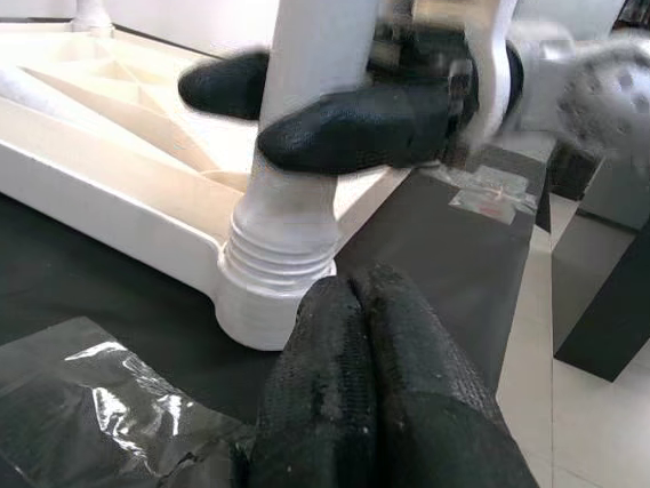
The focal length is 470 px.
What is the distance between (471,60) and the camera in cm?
18.3

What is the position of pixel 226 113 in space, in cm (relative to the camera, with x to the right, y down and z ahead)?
(-4.2, -5.5, 19.7)

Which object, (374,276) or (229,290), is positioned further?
(229,290)

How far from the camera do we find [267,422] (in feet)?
0.203

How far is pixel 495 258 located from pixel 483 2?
247 mm

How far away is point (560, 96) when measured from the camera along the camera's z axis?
0.732ft

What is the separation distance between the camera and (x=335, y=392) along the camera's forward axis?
6.0cm

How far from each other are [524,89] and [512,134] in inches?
1.01

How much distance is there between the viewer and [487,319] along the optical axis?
0.299 metres

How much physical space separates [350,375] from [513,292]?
0.308 meters

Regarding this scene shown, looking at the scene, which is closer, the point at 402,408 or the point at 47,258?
the point at 402,408

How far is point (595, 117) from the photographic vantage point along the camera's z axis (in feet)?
0.731

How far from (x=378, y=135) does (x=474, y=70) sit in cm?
6.0

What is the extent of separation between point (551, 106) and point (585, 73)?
0.020 metres

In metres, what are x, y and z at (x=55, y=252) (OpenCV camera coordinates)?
(-0.145, 0.004, 0.250)

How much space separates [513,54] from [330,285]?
17.6 centimetres

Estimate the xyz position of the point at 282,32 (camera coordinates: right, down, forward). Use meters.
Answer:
(-0.014, -0.070, 0.154)

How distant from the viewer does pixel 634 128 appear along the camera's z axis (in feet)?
0.726

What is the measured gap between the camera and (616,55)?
21.4 cm

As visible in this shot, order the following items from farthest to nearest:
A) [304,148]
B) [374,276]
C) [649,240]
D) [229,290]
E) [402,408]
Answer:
[649,240] > [229,290] > [304,148] > [374,276] > [402,408]

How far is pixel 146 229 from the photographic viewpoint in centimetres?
23.4

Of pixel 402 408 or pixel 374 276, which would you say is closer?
pixel 402 408

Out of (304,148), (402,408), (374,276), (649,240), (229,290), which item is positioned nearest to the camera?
(402,408)
